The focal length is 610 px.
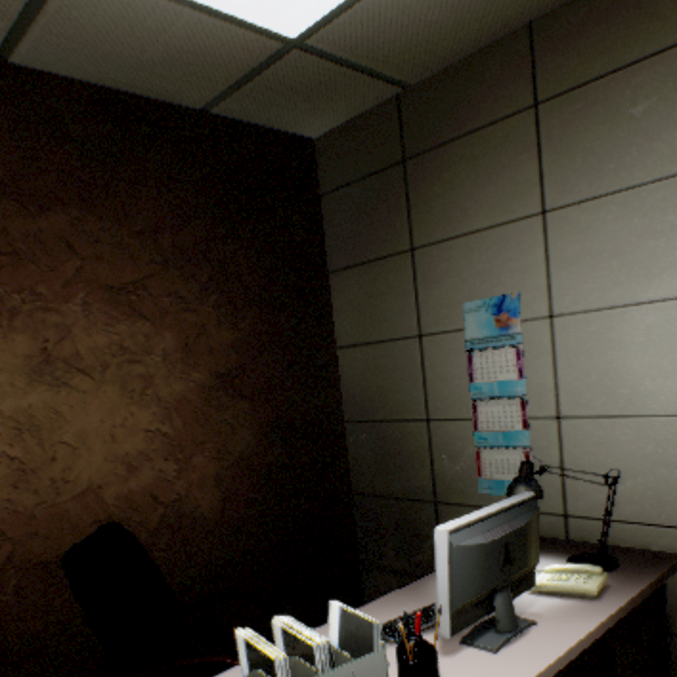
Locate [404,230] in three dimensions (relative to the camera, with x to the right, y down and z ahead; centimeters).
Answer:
(38, -59, 361)

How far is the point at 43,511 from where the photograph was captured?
8.93 ft

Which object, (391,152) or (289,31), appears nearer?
(289,31)

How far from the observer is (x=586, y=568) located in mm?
2182

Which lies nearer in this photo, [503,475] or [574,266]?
[574,266]

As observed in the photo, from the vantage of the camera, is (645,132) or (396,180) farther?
(396,180)

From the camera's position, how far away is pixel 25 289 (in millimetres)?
2837

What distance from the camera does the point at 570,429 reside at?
9.41 ft

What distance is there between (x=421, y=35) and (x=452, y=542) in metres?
2.38

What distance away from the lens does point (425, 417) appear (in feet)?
11.6

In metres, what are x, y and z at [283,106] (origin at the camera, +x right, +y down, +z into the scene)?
(-0.29, -1.25, 3.64)

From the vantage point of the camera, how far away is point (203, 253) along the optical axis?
3483 mm

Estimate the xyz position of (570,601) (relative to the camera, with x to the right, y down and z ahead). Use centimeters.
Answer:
(85, 96, 208)

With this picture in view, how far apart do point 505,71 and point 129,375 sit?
2346mm

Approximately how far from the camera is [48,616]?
2658mm

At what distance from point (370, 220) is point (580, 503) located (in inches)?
79.7

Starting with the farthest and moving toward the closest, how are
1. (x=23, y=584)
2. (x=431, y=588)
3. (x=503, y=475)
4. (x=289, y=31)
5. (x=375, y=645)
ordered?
(x=503, y=475), (x=289, y=31), (x=23, y=584), (x=431, y=588), (x=375, y=645)

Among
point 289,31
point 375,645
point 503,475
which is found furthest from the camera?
point 503,475

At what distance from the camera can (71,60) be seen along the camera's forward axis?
2.98 meters

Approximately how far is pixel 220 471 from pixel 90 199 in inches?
59.3

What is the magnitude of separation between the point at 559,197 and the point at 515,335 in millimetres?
661

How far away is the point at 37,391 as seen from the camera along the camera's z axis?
2.79 m

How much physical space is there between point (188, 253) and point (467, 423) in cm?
177
